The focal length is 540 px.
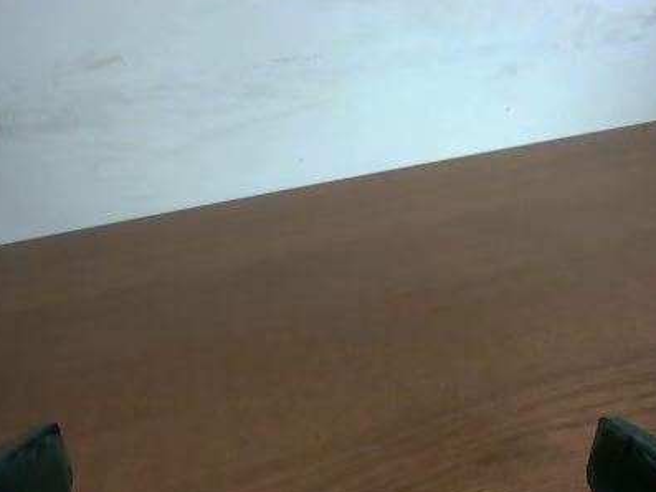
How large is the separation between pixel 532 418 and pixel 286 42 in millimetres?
439

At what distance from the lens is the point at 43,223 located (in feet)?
1.937

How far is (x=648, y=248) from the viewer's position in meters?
0.452

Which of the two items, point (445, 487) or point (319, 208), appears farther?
point (319, 208)

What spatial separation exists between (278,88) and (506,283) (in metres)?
0.322

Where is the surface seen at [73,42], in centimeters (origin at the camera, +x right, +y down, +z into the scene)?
(-24.5, -19.7, 52.2)

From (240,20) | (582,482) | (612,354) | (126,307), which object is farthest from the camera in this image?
(240,20)

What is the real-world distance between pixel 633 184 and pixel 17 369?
0.599 meters

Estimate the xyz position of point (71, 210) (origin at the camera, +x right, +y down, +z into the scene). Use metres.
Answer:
(-0.281, -0.039, 0.592)

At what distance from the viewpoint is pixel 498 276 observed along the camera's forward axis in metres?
0.437

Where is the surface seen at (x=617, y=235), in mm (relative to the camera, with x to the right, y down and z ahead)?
(259, -9, 476)

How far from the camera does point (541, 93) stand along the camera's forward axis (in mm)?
665

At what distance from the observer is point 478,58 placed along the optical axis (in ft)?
2.050

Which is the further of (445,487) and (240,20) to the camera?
(240,20)

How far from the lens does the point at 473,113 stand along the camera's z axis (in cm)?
65.4

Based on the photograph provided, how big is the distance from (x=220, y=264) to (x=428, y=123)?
1.026 ft

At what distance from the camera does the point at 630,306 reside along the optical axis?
1.275ft

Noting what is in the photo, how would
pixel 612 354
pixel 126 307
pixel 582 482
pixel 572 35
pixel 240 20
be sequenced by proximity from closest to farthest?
pixel 582 482, pixel 612 354, pixel 126 307, pixel 240 20, pixel 572 35

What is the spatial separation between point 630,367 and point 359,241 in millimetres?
251

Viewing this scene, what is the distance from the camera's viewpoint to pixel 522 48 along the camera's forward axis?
634 mm

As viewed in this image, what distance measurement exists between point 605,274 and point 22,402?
0.442 m

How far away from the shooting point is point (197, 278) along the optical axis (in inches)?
18.90

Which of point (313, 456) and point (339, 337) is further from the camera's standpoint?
point (339, 337)
